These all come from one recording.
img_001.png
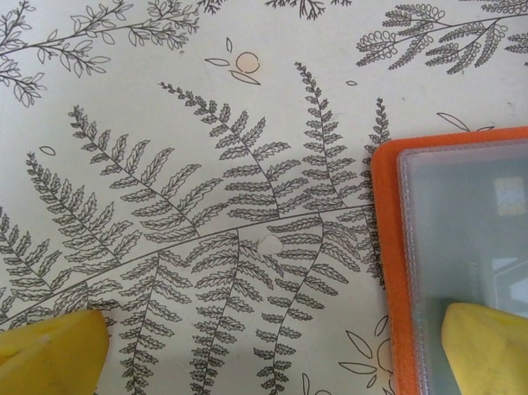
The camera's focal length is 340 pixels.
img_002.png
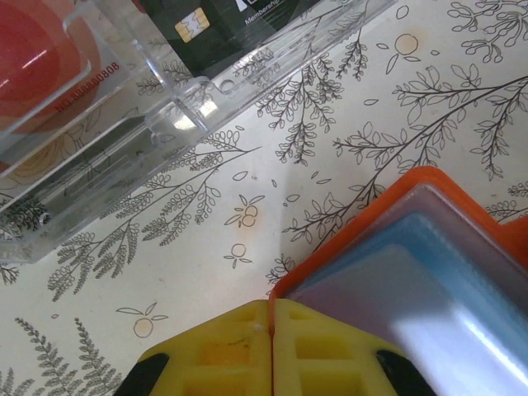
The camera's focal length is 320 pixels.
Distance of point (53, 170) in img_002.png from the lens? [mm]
144 mm
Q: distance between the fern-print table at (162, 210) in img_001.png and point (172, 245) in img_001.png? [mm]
11 mm
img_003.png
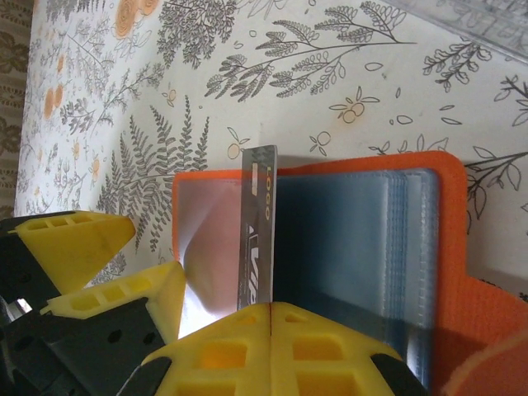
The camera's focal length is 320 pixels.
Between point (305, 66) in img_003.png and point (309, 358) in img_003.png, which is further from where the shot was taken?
point (305, 66) in img_003.png
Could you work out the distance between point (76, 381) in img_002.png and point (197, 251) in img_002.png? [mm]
77 mm
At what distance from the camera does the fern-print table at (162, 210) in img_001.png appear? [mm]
103 mm
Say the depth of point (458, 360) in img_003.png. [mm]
74 mm
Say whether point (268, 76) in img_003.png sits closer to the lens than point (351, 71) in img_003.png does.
no
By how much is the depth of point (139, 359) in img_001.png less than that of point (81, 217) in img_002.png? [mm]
43 mm
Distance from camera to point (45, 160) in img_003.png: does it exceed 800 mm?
no
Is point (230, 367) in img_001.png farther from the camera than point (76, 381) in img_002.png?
no
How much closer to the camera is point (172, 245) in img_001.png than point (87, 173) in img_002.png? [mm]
40 mm
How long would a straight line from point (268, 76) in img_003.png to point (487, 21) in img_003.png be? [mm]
84 mm
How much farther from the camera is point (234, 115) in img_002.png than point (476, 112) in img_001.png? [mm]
30 mm
